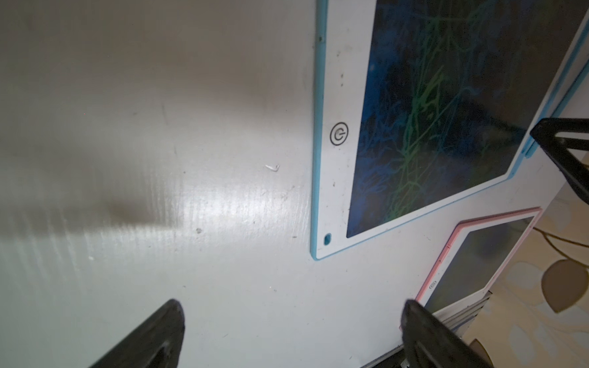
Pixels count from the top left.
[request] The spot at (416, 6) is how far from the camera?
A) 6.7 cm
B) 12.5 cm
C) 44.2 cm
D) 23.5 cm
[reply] B)
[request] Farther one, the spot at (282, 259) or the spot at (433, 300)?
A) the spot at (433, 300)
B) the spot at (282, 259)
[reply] A)
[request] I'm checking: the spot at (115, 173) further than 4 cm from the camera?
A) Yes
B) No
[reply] A)
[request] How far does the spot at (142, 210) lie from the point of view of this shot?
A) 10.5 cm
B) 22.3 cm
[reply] A)
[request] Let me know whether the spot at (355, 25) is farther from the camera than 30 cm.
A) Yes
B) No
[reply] B)
